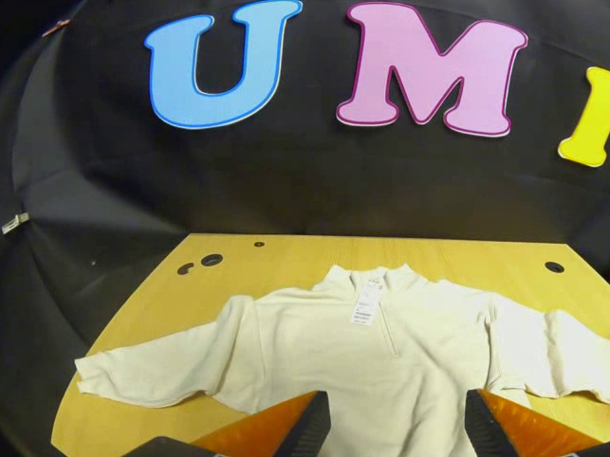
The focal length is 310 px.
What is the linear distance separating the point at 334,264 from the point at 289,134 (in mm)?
337

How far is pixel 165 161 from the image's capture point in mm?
690

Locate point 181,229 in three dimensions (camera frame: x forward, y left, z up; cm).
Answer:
(84.5, 36.7, 0.5)

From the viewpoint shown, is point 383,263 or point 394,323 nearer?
point 394,323

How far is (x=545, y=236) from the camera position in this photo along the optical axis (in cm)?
63.7

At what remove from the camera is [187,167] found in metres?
0.70

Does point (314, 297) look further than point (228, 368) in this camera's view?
Yes

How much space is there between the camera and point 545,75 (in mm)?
397

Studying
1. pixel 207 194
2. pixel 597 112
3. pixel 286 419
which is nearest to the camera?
pixel 286 419

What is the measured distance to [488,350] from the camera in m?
0.37

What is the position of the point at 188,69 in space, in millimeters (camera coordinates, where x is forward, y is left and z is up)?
(519, 271, 370)

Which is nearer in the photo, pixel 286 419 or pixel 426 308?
pixel 286 419

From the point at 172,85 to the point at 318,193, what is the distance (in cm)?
45.3

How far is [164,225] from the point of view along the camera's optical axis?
83.7 cm

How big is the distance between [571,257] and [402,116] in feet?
2.11

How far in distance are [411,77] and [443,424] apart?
2.092 feet

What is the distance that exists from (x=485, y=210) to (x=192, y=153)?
0.72m

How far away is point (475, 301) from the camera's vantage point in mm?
477

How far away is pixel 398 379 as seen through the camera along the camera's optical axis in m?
0.36

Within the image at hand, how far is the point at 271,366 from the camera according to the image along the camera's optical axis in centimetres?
40.6

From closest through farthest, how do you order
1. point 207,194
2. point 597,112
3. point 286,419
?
point 286,419 < point 597,112 < point 207,194

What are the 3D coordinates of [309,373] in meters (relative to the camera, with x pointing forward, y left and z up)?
(0.390, 0.005, -0.231)

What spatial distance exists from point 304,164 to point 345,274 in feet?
0.93
